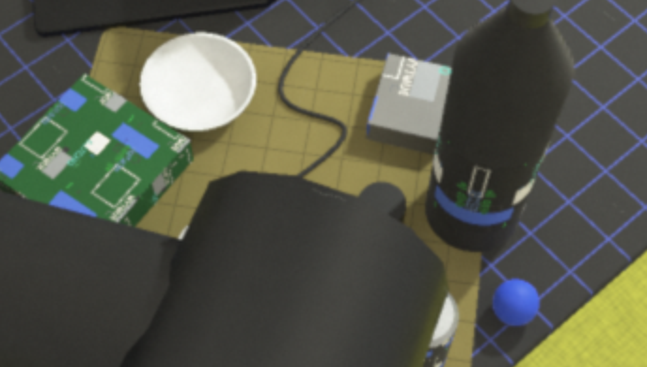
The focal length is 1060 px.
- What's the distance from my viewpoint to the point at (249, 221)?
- The point at (249, 221) has a depth from the camera of 37.4 centimetres.
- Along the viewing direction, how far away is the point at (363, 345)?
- By my estimate, the point at (363, 345) is 35.8 centimetres from the camera.
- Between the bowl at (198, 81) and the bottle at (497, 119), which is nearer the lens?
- Looking at the bottle at (497, 119) and the bowl at (198, 81), the camera sits closer to the bottle.
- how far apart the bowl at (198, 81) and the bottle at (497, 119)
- The bowl at (198, 81) and the bottle at (497, 119) are 37.5 centimetres apart.
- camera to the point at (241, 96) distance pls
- Seen from the camera, the point at (241, 96) lies at a depth of 102.2 centimetres.
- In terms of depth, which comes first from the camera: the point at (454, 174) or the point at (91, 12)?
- Comparing the point at (454, 174) and the point at (91, 12), the smaller distance from the camera belongs to the point at (454, 174).
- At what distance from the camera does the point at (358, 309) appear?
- Looking through the camera, the point at (358, 309) is about 36.1 centimetres away.
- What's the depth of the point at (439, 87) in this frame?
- Seen from the camera, the point at (439, 87) lies at a depth of 100.6 centimetres.
